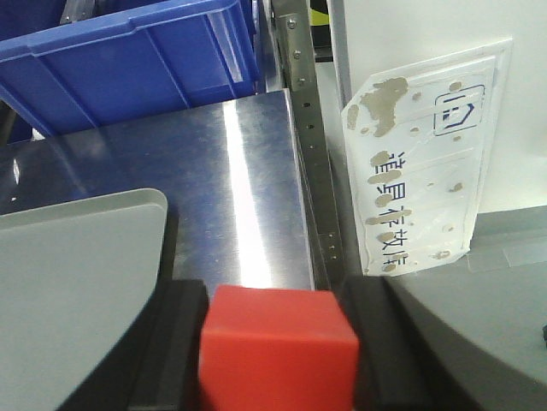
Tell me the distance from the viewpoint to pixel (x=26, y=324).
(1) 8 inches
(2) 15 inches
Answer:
2
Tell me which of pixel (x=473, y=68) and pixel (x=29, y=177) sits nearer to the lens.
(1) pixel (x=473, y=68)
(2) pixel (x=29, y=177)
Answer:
2
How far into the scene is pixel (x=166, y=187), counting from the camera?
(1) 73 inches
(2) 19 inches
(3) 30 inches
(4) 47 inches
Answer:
2
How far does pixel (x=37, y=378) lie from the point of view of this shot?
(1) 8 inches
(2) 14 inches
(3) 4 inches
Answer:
2
